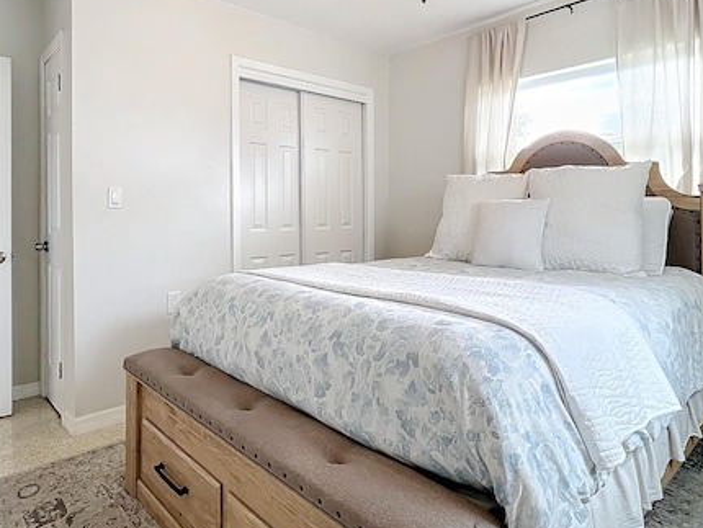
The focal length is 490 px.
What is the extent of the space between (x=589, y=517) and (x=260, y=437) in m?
0.80

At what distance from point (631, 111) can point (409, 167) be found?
5.61 feet

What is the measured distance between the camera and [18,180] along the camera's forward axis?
3005 millimetres

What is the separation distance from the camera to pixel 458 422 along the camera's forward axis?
3.44ft

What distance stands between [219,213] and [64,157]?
0.91 meters

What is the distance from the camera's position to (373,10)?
317 centimetres

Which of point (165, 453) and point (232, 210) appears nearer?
point (165, 453)

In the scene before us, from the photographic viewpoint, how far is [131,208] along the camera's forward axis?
272cm

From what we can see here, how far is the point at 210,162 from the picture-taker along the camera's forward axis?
3.04 meters

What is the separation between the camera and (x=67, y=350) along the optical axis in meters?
2.64

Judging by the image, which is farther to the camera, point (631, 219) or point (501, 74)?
point (501, 74)

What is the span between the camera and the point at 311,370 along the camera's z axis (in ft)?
4.65

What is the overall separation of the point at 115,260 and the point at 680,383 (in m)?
2.68

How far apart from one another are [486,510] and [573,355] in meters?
0.44

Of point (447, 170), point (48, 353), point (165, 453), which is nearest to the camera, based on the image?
point (165, 453)

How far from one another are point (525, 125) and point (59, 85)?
2865 millimetres

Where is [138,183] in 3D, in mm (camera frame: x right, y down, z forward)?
(-1213, -461, 2737)

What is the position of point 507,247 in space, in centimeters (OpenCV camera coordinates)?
(81, -9, 251)

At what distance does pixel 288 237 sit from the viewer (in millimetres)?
3613

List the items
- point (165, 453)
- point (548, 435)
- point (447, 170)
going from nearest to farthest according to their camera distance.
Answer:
point (548, 435), point (165, 453), point (447, 170)

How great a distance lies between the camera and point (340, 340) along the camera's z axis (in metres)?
1.36

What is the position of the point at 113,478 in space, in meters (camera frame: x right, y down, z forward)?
(-1.01, 0.90, 2.11)

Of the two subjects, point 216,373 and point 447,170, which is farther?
point 447,170
